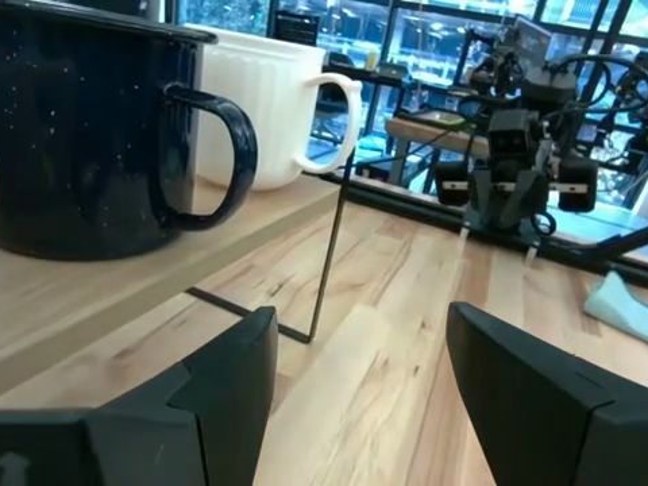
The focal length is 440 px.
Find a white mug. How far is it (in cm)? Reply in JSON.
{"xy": [259, 72], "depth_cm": 24.6}
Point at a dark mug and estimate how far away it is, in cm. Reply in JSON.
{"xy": [77, 96], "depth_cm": 14.3}
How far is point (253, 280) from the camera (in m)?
0.481
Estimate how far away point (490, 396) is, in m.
0.083
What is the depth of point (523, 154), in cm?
53.2
